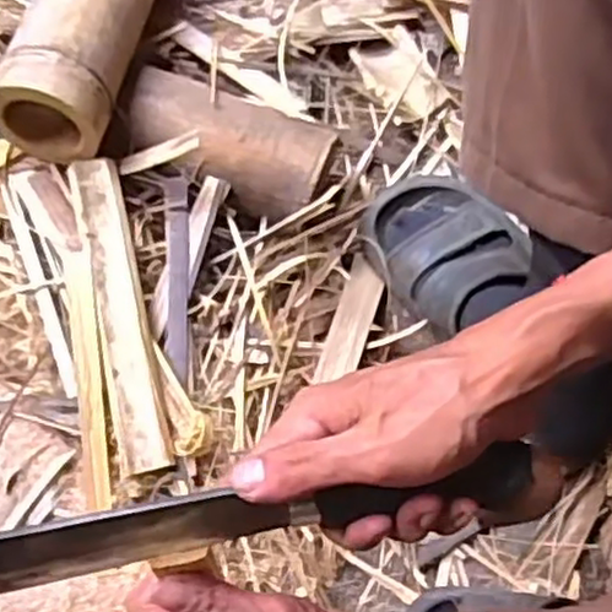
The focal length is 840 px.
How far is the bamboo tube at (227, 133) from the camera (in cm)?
65.3
